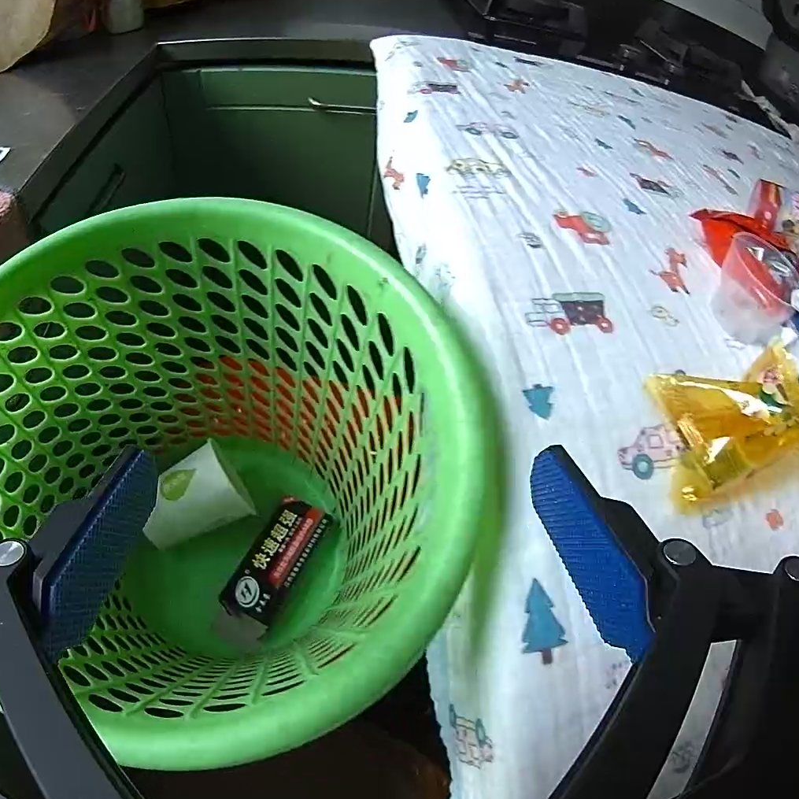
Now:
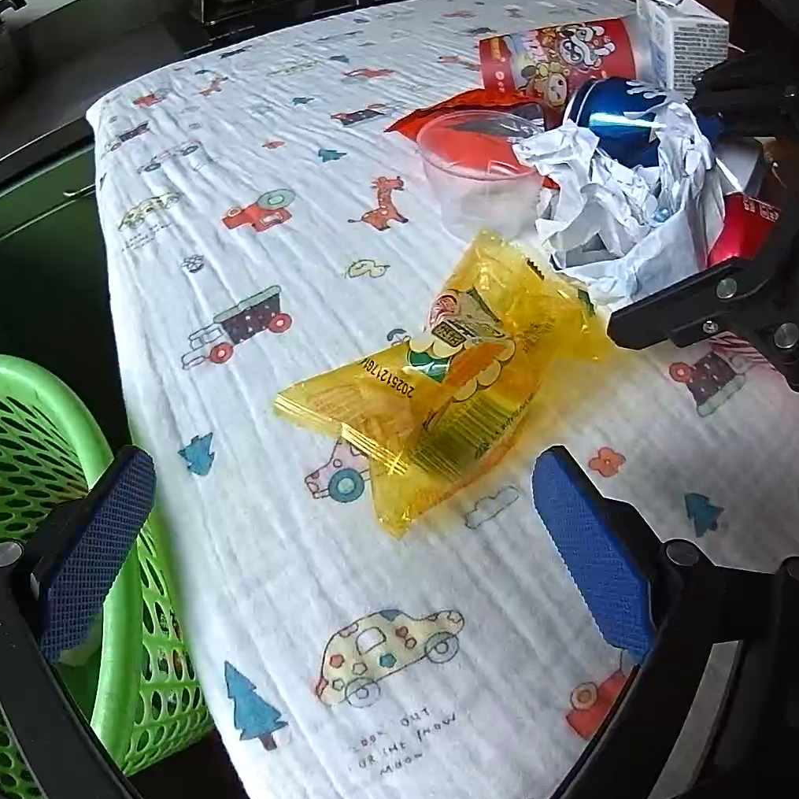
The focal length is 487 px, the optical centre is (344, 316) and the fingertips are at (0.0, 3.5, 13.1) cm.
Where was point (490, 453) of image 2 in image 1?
[726, 485]
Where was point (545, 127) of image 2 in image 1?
[795, 276]
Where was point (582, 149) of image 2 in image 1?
out of view
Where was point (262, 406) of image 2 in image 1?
[594, 384]
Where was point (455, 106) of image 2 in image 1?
[740, 225]
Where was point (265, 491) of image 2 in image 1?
[591, 450]
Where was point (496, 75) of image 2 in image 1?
[764, 213]
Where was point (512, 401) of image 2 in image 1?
[748, 459]
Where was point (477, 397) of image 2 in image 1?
[734, 447]
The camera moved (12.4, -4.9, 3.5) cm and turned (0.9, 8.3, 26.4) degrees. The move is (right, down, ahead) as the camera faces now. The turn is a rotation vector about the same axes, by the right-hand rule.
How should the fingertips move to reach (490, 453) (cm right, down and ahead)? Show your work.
Same point in image 1: (726, 485)
Lens distortion: too large to triangulate
Estimated depth ≈ 14.8 cm
Right of the camera ≈ 4.7 cm
Down from the camera ≈ 4.4 cm
Offset = (right, down, depth) - fingertips = (4.7, 4.4, 14.8) - (0.0, 3.5, 13.1) = (4.7, 0.9, 1.7) cm
Between the fingers? maybe
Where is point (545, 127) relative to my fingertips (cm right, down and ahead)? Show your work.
Same point in image 1: (795, 276)
Lens distortion: too large to triangulate
Estimated depth ≈ 23.0 cm
Right of the camera ≈ 10.7 cm
Down from the camera ≈ -10.1 cm
Offset = (right, down, depth) - fingertips = (10.7, -10.1, 23.0) - (0.0, 3.5, 13.1) = (10.7, -13.6, 9.9) cm
Between the fingers? no
